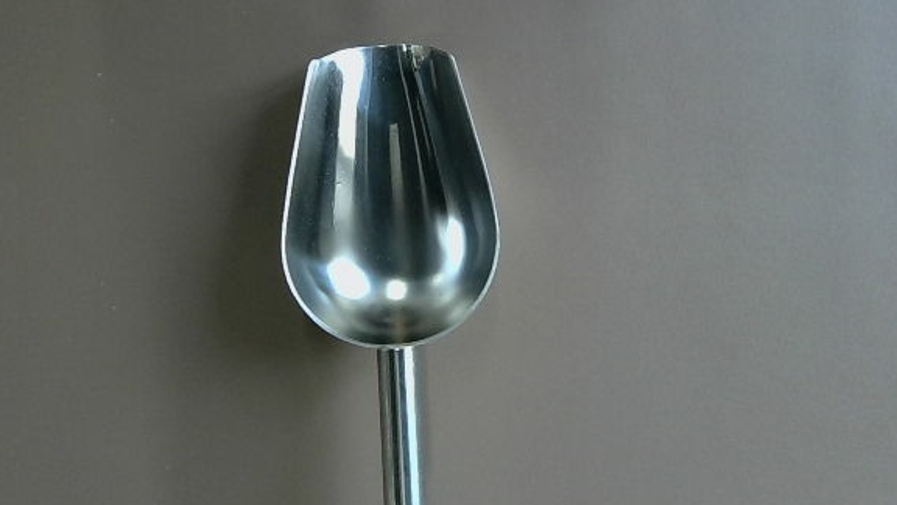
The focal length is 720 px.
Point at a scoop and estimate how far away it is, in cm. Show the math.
Position in the image: (388, 214)
Edges: (302, 307), (474, 307)
Size in the image = 474 - 302 = 172 px
Physical size ~ 7.5 cm
Distance = focal length * physical size / size in the image = 720 * 7.5 / 172 = 31.4 cm
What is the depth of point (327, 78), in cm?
33.1
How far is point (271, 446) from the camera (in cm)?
35.7
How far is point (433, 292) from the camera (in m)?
0.315
